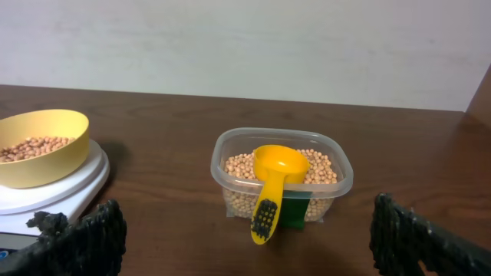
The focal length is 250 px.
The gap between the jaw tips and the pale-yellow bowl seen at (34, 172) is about 10.5in.
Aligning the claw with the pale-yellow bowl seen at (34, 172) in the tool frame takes 8.5in left and 2.6in down.
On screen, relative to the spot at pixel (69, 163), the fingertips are lower.
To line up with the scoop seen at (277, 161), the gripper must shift right.
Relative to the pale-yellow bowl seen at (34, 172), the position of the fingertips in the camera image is lower.
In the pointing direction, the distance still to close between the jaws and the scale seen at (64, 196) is 6.0in.
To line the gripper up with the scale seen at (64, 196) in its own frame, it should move 8.0in left and 4.2in down.
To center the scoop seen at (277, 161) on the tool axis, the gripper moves 1.6in right and 3.4in down.
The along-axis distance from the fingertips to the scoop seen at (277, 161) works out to 7.9in.
